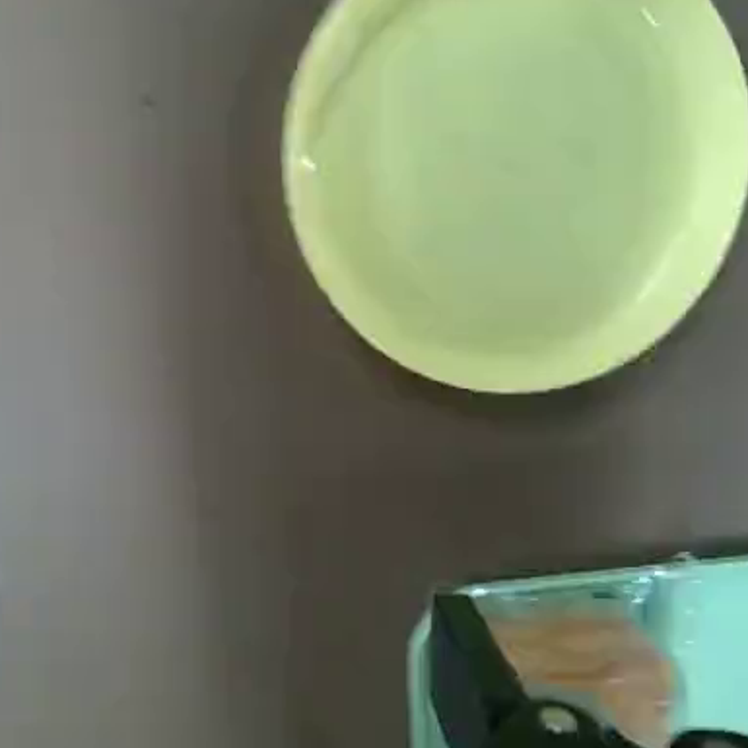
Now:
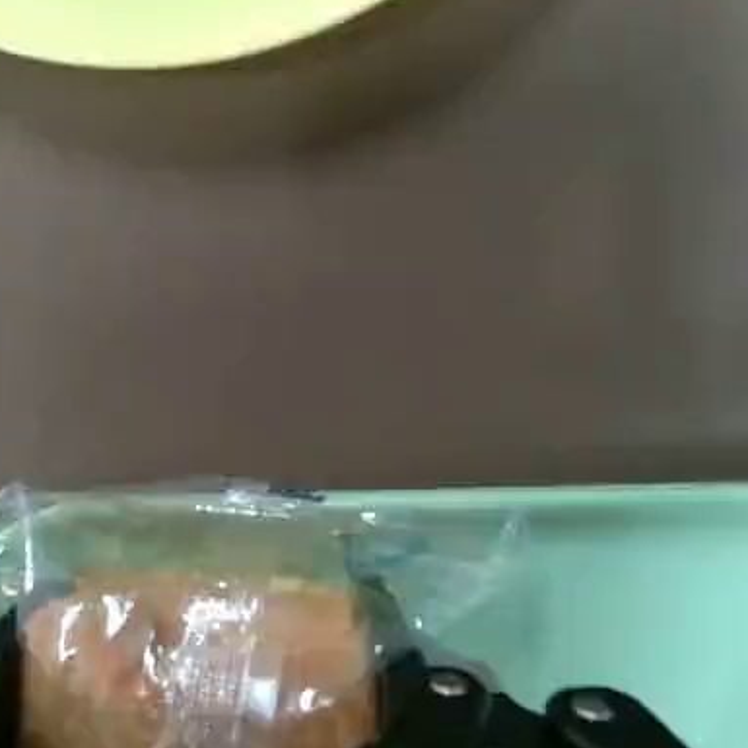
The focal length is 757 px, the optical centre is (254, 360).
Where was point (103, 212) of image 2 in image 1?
[470, 443]
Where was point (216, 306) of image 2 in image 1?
[525, 484]
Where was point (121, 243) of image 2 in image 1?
[479, 457]
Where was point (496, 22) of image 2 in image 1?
[658, 343]
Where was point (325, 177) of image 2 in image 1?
[578, 420]
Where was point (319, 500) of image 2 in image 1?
[581, 577]
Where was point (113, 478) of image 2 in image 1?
[474, 573]
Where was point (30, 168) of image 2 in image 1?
[434, 423]
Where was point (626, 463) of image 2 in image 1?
[722, 545]
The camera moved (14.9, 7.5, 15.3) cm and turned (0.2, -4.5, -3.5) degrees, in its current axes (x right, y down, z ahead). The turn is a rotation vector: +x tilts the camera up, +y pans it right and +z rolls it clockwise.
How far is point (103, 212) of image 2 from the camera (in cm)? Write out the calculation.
Same point in image 1: (470, 443)
Lens distortion: small
Corrected for the turn = (470, 443) rotated by (-0.2, 4.5, 3.5) degrees = (530, 463)
Shift in x = 530 − 103 = 427 px
Pixels from centre = 530 − 254 = 276 px
Depth = (focal length × move right − pixels from centre × move ahead) ÷ shift = (757 × 14.9 − 276 × 15.3) ÷ 427 = (11279.3 − 4222.8) ÷ 427 = 7056.5 ÷ 427 = 16.5 cm
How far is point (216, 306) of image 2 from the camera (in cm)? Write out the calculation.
Same point in image 1: (525, 484)
Lens distortion: small
Corrected for the turn = (525, 484) rotated by (-0.2, 4.5, 3.5) degrees = (586, 509)
Shift in x = 586 − 216 = 370 px
Pixels from centre = 586 − 254 = 332 px
Depth = (focal length × move right − pixels from centre × move ahead) ÷ shift = (757 × 14.9 − 332 × 15.3) ÷ 370 = (11279.3 − 5079.6) ÷ 370 = 6199.7 ÷ 370 = 16.8 cm
